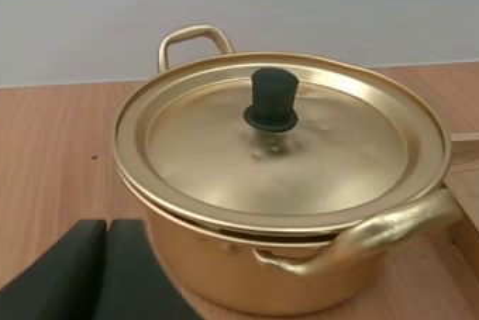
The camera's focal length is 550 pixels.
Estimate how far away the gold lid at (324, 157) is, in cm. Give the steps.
Physical size: about 16.4 cm
Edge pixels: (124, 104), (433, 187)
Size in the image = sqrt((433 - 124)^2 + (187 - 104)^2) = 320 px
Depth = focal length * physical size / size in the image = 550 * 16.4 / 320 = 28.2 cm
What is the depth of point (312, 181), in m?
0.244
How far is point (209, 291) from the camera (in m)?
0.265
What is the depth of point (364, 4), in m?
0.466
